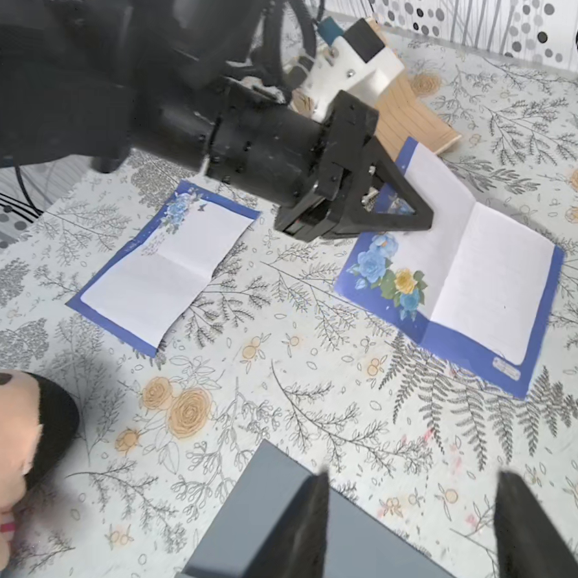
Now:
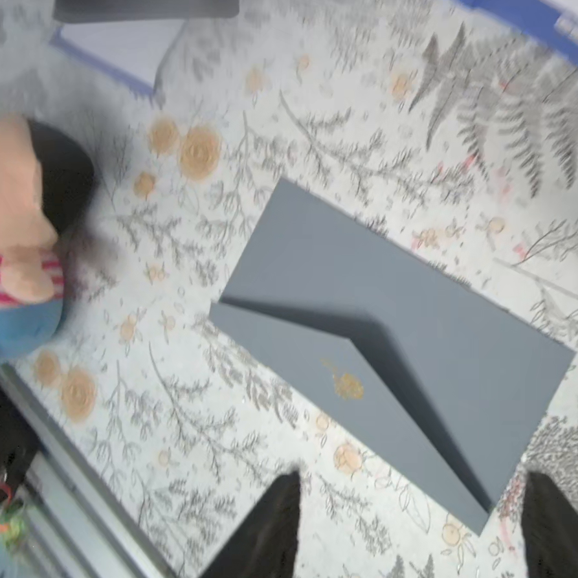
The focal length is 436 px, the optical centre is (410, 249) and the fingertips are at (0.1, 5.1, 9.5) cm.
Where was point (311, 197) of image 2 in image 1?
[289, 462]
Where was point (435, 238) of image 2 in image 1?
[400, 506]
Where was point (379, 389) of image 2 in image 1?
out of view
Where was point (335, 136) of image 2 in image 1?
[316, 405]
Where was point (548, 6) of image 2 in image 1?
[486, 348]
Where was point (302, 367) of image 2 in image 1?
out of view
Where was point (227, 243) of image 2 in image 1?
[201, 505]
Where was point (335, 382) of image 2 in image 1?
out of view
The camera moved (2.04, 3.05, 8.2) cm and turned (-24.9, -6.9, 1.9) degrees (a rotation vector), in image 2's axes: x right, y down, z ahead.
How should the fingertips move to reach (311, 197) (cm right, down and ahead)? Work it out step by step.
Same point in image 1: (289, 462)
Lens distortion: small, but non-square pixels can throw off triangulation
Depth by eye ≈ 29.8 cm
Right of the camera ≈ -6.8 cm
Down from the camera ≈ -3.3 cm
From the fingertips = (right, down, depth) - fingertips = (-6.8, -3.3, 29.8) - (0.1, 5.1, 9.5) = (-6.9, -8.4, 20.3) cm
Would the fingertips close on that exact spot? no
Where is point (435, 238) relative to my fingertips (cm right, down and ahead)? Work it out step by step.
Same point in image 1: (400, 506)
Lens distortion: small, but non-square pixels can throw off triangulation
Depth by eye ≈ 26.9 cm
Right of the camera = (x - centre x) * depth / focal length = (435 - 410) * 26.9 / 436 = 1.5 cm
Down from the camera = (y - centre y) * depth / focal length = (238 - 249) * 26.9 / 436 = -0.7 cm
From the fingertips = (right, down, depth) - fingertips = (1.5, -0.7, 26.9) - (0.1, 5.1, 9.5) = (1.4, -5.8, 17.4) cm
Would the fingertips close on that exact spot? no
